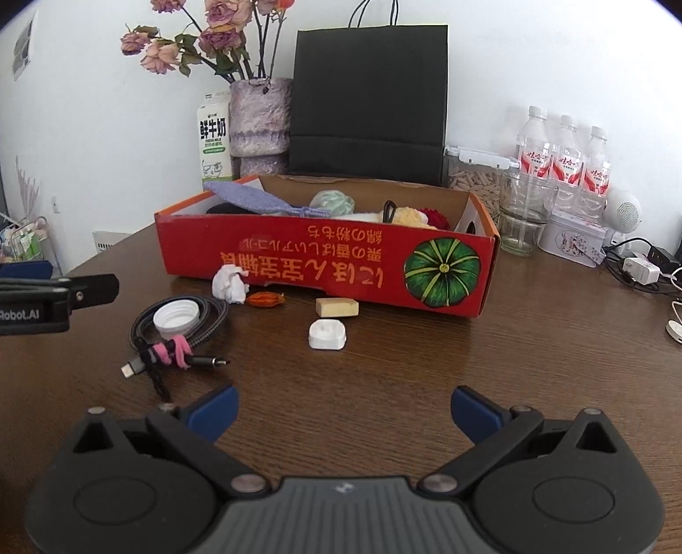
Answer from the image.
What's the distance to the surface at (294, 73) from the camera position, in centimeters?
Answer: 47.0 cm.
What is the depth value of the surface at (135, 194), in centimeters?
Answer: Close to 86.2 cm.
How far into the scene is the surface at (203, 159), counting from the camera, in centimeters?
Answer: I'd say 60.5 cm.
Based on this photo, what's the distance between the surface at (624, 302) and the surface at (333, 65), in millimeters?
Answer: About 549 mm, straight-line.
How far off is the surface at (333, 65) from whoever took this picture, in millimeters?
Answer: 449 mm from the camera.
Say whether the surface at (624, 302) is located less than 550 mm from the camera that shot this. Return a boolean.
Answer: true
